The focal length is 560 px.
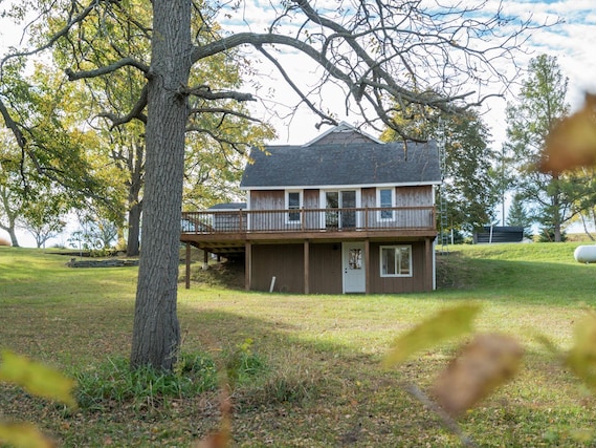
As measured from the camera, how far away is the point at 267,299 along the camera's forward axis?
17.2 m

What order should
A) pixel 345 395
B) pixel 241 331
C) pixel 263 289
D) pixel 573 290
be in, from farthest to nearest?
pixel 263 289 → pixel 573 290 → pixel 241 331 → pixel 345 395

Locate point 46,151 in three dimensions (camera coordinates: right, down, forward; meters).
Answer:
(-5.12, -1.47, 11.36)

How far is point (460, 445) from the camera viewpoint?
455cm

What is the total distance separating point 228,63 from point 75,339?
18.5 feet

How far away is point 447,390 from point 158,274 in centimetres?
626

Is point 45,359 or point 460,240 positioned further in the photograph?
point 460,240

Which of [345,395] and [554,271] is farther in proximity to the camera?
[554,271]

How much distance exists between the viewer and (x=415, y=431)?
4.93 meters

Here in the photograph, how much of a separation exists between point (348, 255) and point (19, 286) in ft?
39.4

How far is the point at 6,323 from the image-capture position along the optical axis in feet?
36.8

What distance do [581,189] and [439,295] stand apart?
18102 mm

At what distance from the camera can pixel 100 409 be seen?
554 centimetres

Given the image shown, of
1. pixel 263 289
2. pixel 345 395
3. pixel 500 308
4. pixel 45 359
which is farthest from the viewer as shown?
pixel 263 289

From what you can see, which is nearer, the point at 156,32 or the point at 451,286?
the point at 156,32

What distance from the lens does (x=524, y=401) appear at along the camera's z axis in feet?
18.5

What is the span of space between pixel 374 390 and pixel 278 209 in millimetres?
15998

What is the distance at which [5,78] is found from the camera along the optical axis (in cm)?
1051

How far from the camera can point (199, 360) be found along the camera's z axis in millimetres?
6798

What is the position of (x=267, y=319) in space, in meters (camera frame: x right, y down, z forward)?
(-0.66, 2.08, 12.16)

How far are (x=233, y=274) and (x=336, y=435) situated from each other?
60.8ft

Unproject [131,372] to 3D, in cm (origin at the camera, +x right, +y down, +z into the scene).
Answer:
(-183, 163, 612)

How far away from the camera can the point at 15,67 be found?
1043cm
